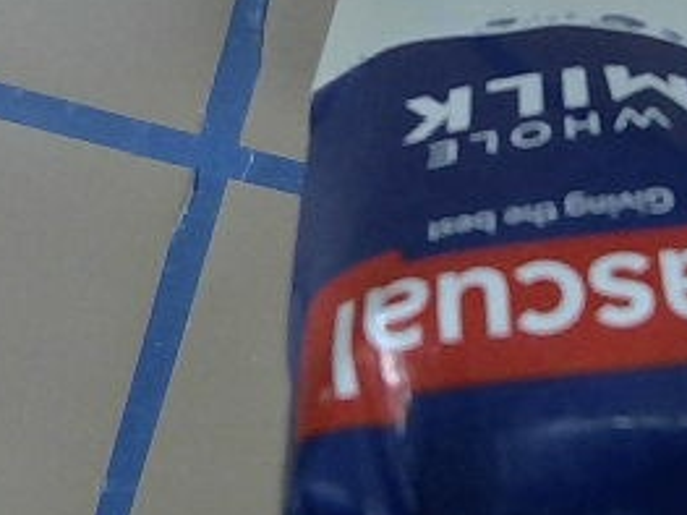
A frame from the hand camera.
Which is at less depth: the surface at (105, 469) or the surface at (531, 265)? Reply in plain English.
That would be the surface at (531, 265).

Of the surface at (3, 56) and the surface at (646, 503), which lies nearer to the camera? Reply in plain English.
The surface at (646, 503) is closer.

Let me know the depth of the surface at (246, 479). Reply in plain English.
Roughly 14.9 in.

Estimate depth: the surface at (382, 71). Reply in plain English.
I'd say 6.7 in.

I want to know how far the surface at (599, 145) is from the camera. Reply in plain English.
About 5.7 in from the camera.

